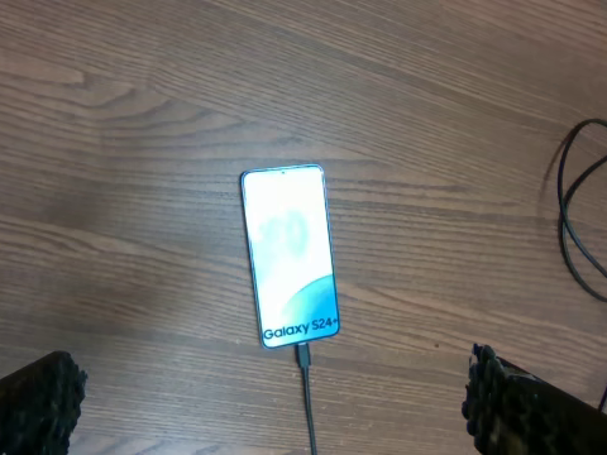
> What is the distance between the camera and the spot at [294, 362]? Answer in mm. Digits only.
377
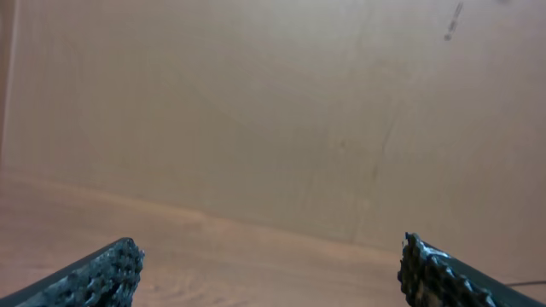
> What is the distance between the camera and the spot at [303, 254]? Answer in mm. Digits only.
579
